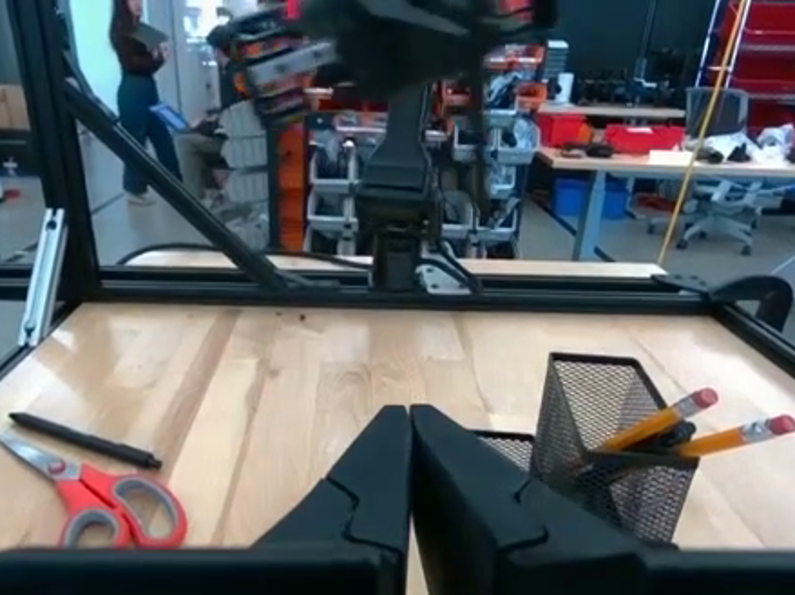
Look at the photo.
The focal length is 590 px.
[request] Would panning the wrist camera slightly left bring the black pen at pixel 102,445 nearer the image centre?
[reply] yes
[request] Which direction, left or right, in the image should the scissors at pixel 89,489 be carried to place it onto the pen cup at pixel 602,396?
[reply] right
[request] Reading the image line by line, starting at the top like a page of text, which of the scissors at pixel 89,489 or the pen cup at pixel 602,396 comes later?
[reply] the scissors
[request] After the black pen at pixel 102,445 and the pen cup at pixel 602,396 trade places, the pen cup at pixel 602,396 ends up on which side of where it started in the image, right or left?
[reply] left
[request] If objects are stored in an array ordered by image column, with index 0 at the left, which gets index 0: the pencil at pixel 645,425 or the scissors at pixel 89,489?
[reply] the scissors
